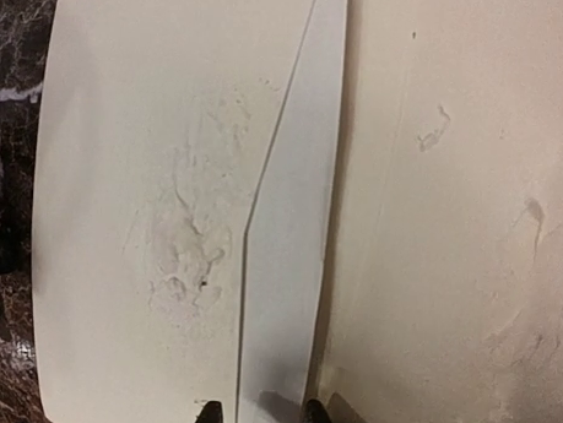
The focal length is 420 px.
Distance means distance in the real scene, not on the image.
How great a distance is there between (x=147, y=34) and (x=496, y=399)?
12.9 cm

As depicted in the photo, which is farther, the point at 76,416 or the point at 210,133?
the point at 76,416

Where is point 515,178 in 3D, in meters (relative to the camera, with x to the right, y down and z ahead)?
(0.049, -0.007, 0.078)

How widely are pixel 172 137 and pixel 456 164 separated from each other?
6.9cm

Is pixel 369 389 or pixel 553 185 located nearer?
pixel 553 185

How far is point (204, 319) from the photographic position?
0.109 m

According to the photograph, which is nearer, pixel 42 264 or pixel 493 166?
pixel 493 166

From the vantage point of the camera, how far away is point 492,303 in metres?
0.083

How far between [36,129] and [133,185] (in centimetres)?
5.0

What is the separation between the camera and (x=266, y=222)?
98 millimetres

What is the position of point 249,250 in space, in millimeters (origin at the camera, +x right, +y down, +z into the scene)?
(-8, 9, 101)

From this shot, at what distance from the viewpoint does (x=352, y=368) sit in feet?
0.318

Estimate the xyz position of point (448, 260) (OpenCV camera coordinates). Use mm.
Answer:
(36, 11, 86)

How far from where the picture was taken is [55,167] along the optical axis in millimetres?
123

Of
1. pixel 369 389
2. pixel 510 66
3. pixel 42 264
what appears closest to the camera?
pixel 510 66

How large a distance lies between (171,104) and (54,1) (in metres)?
0.067

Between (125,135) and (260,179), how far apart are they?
42mm

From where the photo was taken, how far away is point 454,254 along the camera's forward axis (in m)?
0.085

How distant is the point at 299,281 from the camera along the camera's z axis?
98 mm

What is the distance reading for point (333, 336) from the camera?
97 millimetres

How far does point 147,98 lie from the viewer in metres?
0.106

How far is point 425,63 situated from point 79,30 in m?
0.102

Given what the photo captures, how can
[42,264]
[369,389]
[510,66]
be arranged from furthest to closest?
[42,264]
[369,389]
[510,66]
